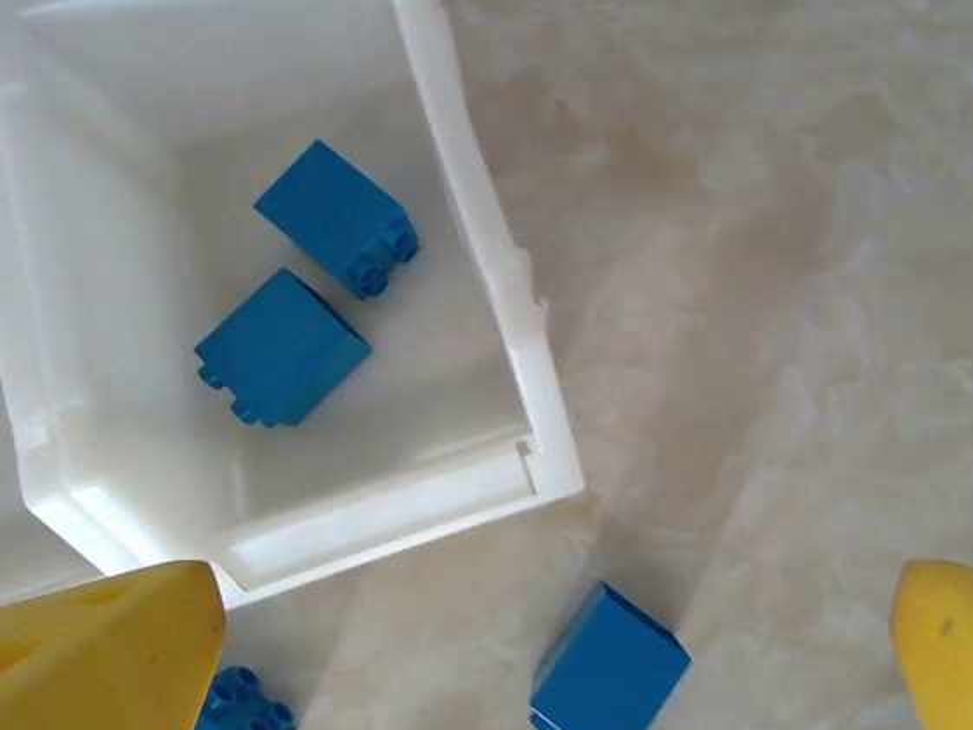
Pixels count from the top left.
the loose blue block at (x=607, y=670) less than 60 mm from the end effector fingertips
no
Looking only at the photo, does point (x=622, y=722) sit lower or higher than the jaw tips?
lower
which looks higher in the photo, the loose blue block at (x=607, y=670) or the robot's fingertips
the robot's fingertips
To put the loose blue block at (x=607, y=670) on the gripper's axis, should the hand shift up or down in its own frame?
down
